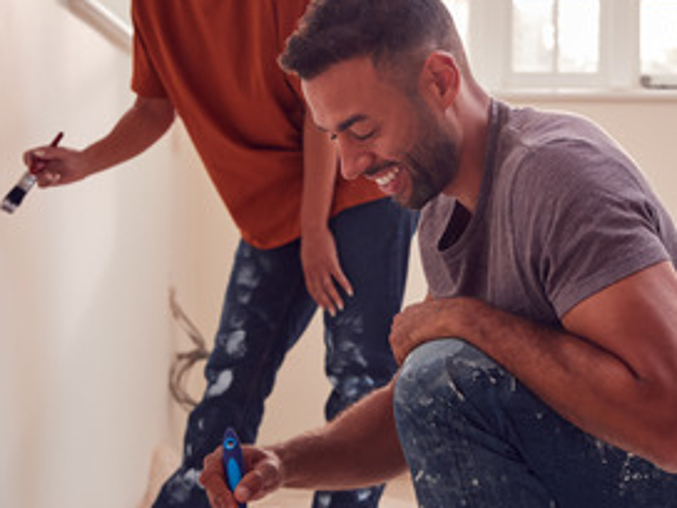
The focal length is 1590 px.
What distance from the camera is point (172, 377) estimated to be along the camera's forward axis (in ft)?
14.2

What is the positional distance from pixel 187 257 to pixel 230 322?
6.48ft

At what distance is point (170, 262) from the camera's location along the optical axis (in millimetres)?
4351

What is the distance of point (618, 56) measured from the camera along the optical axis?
195 inches

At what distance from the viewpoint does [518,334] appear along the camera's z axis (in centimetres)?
150

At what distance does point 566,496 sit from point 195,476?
1.15 metres

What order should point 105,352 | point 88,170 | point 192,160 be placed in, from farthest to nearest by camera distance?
point 192,160
point 105,352
point 88,170

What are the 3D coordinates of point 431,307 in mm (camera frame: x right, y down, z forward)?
(95, 54, 1611)

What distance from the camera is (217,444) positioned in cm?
265

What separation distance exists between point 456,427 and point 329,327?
1.09 m

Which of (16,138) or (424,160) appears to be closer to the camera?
(424,160)

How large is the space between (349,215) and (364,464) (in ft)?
3.03

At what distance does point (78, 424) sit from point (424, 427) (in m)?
1.72

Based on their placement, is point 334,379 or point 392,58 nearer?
point 392,58

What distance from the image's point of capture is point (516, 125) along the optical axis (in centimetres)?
161

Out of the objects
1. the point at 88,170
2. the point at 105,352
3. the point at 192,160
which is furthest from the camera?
the point at 192,160

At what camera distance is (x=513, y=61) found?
4977 millimetres

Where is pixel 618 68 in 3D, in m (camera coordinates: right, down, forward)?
(0.87, -0.57, 4.95)

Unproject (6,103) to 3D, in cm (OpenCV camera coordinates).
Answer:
(-54, -24, 261)

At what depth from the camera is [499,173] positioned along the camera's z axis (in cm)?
158

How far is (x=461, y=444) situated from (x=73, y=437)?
67.2 inches

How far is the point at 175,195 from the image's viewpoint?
444cm

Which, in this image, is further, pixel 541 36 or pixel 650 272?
pixel 541 36
